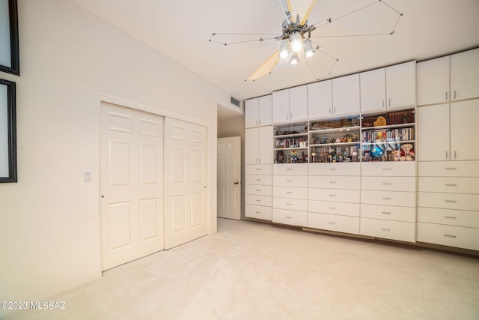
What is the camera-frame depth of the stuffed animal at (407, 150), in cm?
308.2
